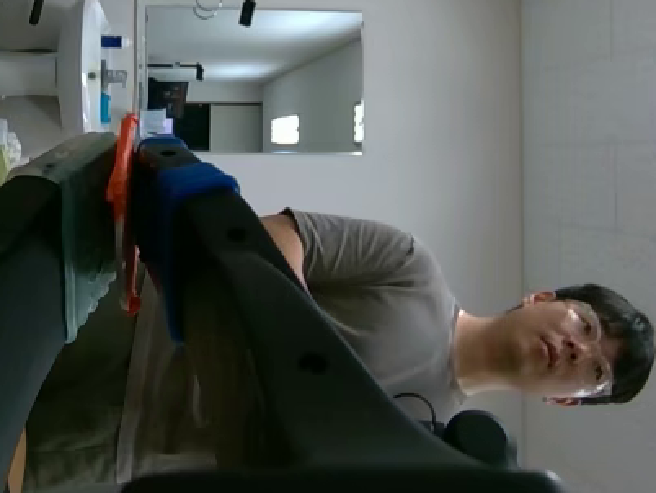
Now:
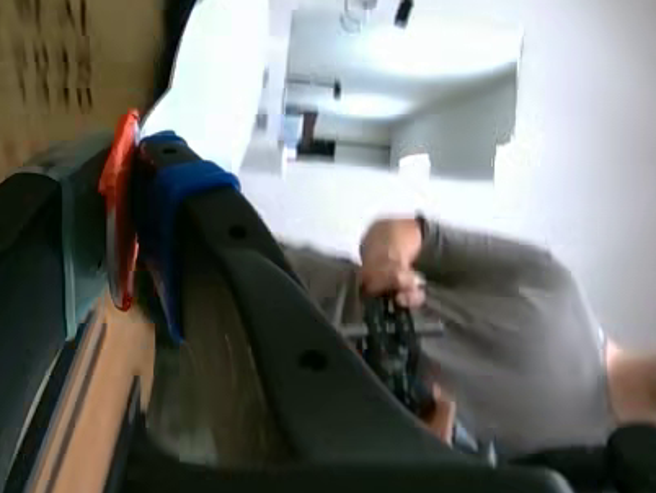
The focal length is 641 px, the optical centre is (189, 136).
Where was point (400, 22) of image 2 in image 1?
[245, 22]
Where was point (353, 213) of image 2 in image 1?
hidden
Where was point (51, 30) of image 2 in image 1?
out of view
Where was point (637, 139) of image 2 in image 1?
[468, 98]
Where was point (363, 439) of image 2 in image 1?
on the gripper
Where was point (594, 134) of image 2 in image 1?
[433, 98]
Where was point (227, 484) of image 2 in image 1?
on the gripper
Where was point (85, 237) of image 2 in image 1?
on the gripper
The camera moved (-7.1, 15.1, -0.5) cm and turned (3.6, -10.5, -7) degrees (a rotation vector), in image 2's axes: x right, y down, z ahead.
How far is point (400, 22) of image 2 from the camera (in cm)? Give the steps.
In image 1: (245, 22)
Lens distortion: small
With the camera's turn undone = (245, 22) rotated by (-3.6, 10.5, 7) degrees = (377, 75)
Disparity in y = 75 - 22 = 53 px
Pixels from centre = 75 - 136 = -61 px
Depth = (focal length * move down - pixels from centre * move ahead) / disparity = (641 * 15.1 - (-61) * (-0.5)) / 53 = (9679.1 - 30.5) / 53 = 9648.6 / 53 = 182.0 cm
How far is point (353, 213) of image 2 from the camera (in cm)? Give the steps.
In image 1: hidden, so can't triangulate
Estimated depth ~ 239.3 cm
